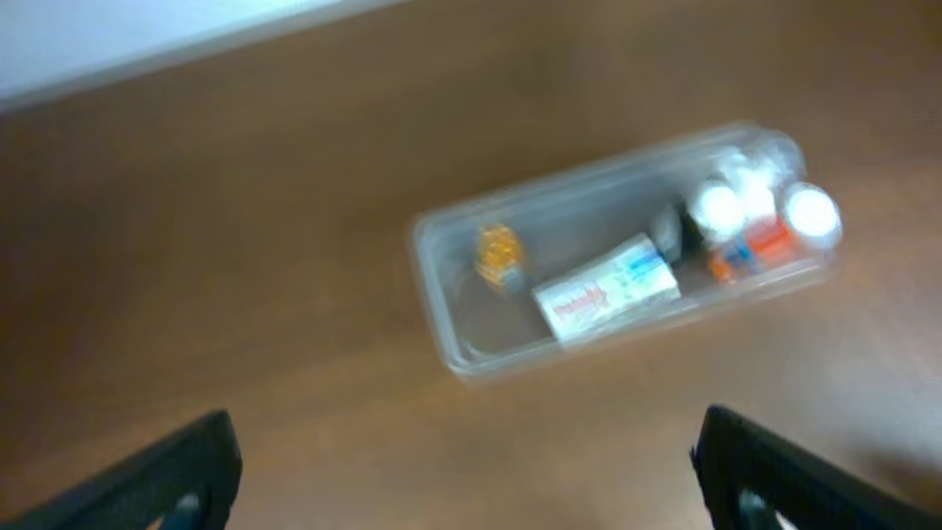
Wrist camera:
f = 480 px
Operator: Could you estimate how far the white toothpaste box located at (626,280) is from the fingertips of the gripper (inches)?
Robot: approx 14.9 inches
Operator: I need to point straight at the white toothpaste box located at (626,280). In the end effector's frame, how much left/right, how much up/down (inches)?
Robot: It's 5.6 inches to the right and 5.3 inches down.
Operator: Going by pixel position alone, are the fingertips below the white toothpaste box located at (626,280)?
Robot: Yes.
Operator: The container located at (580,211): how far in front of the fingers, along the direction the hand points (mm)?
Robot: 341 millimeters forward.
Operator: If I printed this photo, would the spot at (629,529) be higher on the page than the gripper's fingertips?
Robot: No.
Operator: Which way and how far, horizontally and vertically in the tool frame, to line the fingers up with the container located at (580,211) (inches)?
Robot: To line the gripper up with the container located at (580,211) in its own frame, it should move 3.8 inches to the right and 2.9 inches down.
